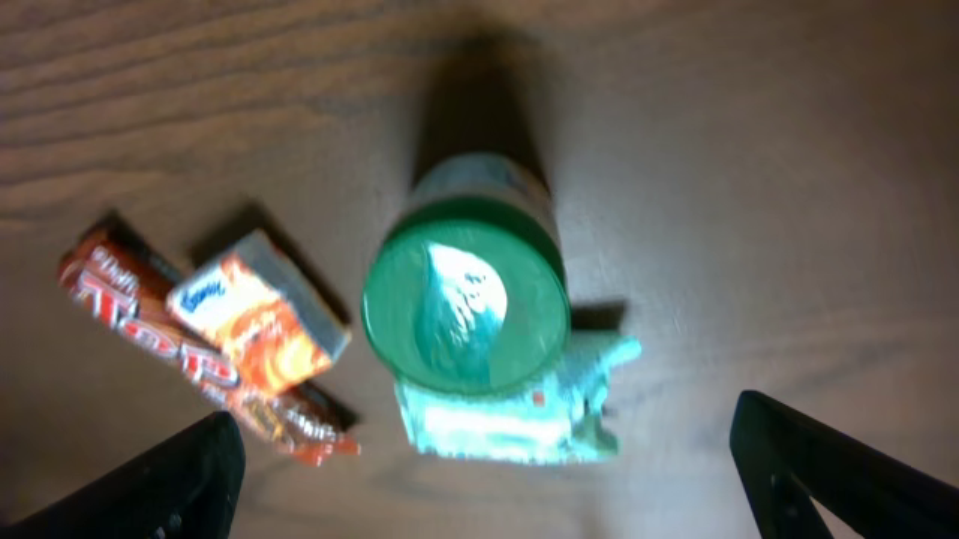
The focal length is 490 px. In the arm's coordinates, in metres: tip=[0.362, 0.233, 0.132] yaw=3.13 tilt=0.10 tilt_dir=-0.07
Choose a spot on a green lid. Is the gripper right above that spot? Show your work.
Green lid: at (465, 294)
Going straight down, the gripper lands at: (495, 304)
Gap right in the picture ≈ -0.009 m
Gap up in the picture ≈ 0.004 m
Picture right, in the arm's axes = (cos(yaw), sin(yaw)) = (cos(3.13), sin(3.13)) = (-1.000, 0.012)
Picture up, in the arm's axes = (-sin(yaw), cos(yaw)) = (-0.012, -1.000)
Move = gap right × picture right + gap up × picture up = -0.009 × (-1.000, 0.012) + 0.004 × (-0.012, -1.000) = (0.009, -0.004) m
Goal = tip + move = (0.362, 0.233) + (0.009, -0.004) = (0.371, 0.229) m
Length of the move = √(0.009² + (-0.004)²) = 0.010 m
Lined up (within 0.02 m)? 0.010 < 0.02, so yes
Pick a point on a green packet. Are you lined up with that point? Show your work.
Green packet: at (537, 425)
Going straight down, the gripper lands at: (495, 304)
Gap right in the picture ≈ 0.018 m
Gap up in the picture ≈ -0.093 m
Picture right, in the arm's axes = (cos(yaw), sin(yaw)) = (cos(3.13), sin(3.13)) = (-1.000, 0.012)
Picture up, in the arm's axes = (-sin(yaw), cos(yaw)) = (-0.012, -1.000)
Move = gap right × picture right + gap up × picture up = 0.018 × (-1.000, 0.012) + (-0.093) × (-0.012, -1.000) = (-0.017, 0.093) m
Goal = tip + move = (0.362, 0.233) + (-0.017, 0.093) = (0.345, 0.326) m
Length of the move = √((-0.017)² + 0.093²) = 0.095 m
Lined up (within 0.02 m)? 0.095 ≥ 0.02, so no
